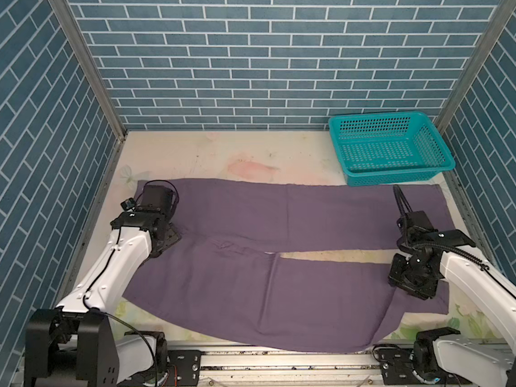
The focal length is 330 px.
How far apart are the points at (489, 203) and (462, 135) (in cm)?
25.1
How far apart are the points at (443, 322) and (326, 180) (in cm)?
50.0
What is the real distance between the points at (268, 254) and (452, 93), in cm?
82.6
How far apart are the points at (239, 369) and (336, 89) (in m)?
0.86
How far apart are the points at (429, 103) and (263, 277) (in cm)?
83.9
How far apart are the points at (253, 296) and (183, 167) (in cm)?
49.6
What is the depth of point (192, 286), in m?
0.86
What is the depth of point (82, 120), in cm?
102.9
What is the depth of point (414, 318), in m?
0.83
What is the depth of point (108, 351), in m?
0.43
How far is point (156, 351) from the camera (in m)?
0.65
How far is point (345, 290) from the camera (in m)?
0.88
